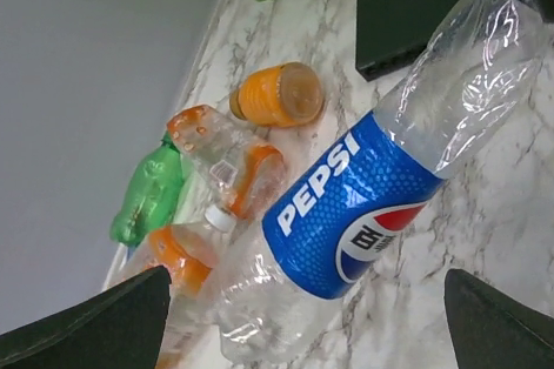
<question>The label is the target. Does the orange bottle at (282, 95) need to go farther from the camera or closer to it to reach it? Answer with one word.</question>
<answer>closer</answer>
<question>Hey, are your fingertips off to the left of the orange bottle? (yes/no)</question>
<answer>no</answer>
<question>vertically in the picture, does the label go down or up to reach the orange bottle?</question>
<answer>up</answer>
